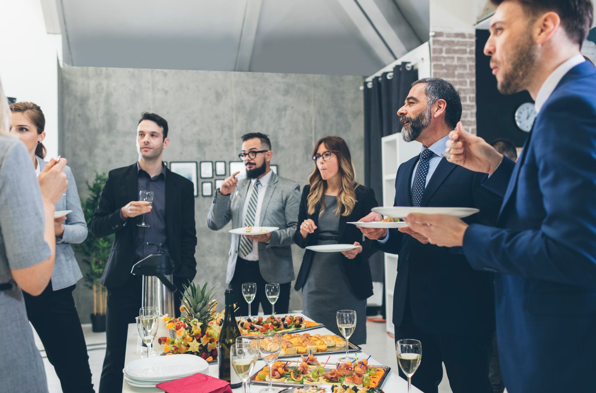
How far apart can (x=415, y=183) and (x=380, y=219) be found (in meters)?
0.39

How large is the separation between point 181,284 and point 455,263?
5.62 feet

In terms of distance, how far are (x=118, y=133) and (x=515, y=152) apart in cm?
445

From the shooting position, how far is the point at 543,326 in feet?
3.59

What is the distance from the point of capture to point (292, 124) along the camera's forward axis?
6.45m

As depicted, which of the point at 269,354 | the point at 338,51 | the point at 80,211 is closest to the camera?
the point at 269,354

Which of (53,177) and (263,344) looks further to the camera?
(263,344)

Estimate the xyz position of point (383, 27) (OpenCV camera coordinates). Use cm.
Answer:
(107, -212, 619)

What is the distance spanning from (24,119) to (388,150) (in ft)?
12.5

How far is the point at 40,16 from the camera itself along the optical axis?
5.28m

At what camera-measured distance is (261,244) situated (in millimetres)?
3356

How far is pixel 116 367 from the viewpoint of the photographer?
268 cm

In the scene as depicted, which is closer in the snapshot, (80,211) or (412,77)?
(80,211)

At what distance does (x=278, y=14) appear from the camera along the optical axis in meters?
6.05

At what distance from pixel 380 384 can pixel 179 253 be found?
1.77 meters

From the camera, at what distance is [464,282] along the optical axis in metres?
1.86

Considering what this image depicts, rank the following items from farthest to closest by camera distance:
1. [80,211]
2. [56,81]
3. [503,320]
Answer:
[56,81]
[80,211]
[503,320]

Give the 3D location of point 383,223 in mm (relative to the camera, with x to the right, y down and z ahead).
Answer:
(328, 103, 1892)

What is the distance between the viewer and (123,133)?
593cm

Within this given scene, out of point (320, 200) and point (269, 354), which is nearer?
point (269, 354)

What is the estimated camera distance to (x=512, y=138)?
517 cm

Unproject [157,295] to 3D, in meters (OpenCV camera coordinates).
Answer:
(-0.64, 0.45, 2.23)

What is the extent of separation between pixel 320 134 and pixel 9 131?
5407 millimetres
